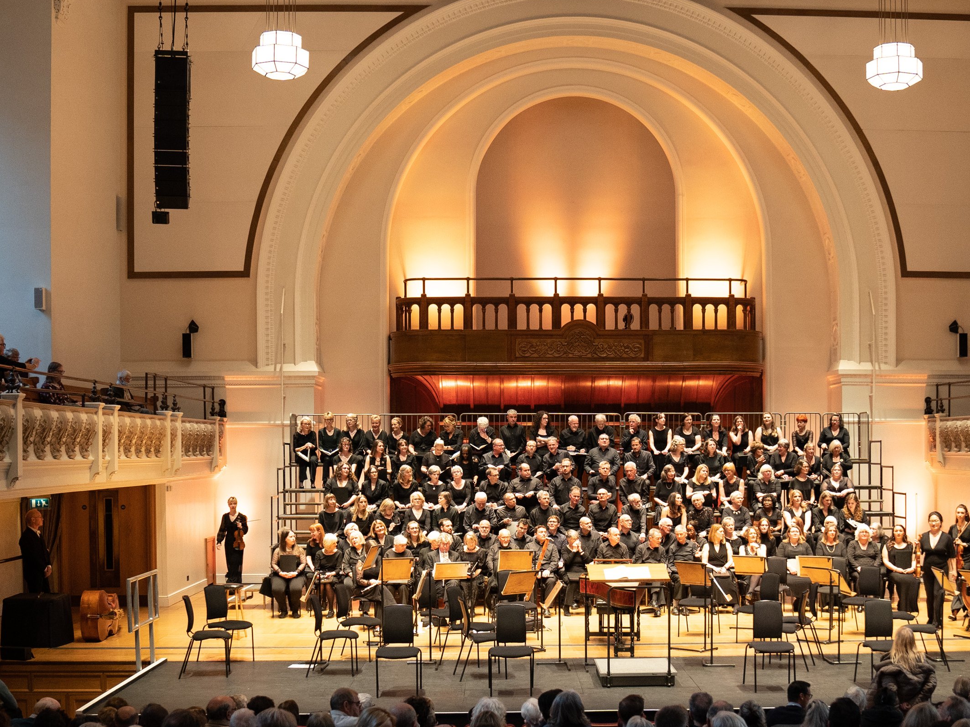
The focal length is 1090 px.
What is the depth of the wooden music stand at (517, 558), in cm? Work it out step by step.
Opposite edges: (498, 559), (532, 560)
Physical span ≈ 36.3 cm
Span in pixels = √((532 − 498)² + (560 − 559)²) = 34 px
Distance from the camera = focal length × physical span / span in pixels = 1090 × 36.3 / 34 = 1163.7 cm
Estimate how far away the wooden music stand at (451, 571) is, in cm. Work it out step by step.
Opposite edges: (432, 571), (468, 570)
Physical span ≈ 35.7 cm
Span in pixels = √((468 − 432)² + (571 − 570)²) = 36 px
Distance from the camera = focal length × physical span / span in pixels = 1090 × 35.7 / 36 = 1080.9 cm
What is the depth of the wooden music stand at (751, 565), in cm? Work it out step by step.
Opposite edges: (733, 565), (766, 566)
Physical span ≈ 34.9 cm
Span in pixels = √((766 − 733)² + (566 − 565)²) = 33 px
Distance from the camera = focal length × physical span / span in pixels = 1090 × 34.9 / 33 = 1152.8 cm
